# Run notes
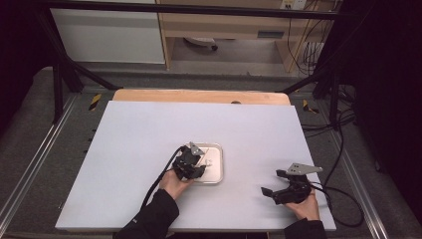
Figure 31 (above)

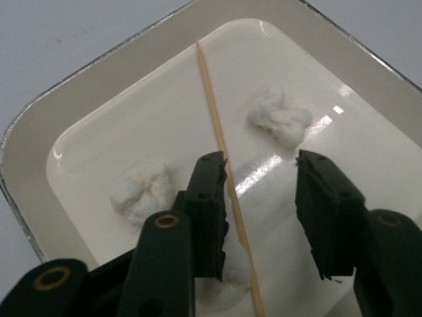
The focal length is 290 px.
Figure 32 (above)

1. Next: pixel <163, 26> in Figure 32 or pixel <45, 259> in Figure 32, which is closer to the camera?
pixel <45, 259> in Figure 32
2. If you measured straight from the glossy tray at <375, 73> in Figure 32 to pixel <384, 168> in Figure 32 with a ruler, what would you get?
4.2 centimeters
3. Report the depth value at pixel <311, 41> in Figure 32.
13.7 centimeters
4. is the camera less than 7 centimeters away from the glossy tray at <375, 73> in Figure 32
no
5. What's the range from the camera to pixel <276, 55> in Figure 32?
14.3 centimeters
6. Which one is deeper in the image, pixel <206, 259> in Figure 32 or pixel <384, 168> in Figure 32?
pixel <384, 168> in Figure 32
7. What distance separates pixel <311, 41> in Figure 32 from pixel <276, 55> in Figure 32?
1.8 centimeters
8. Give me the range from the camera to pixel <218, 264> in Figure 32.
7.5 centimeters
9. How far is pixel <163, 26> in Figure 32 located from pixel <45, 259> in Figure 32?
10.7 centimeters
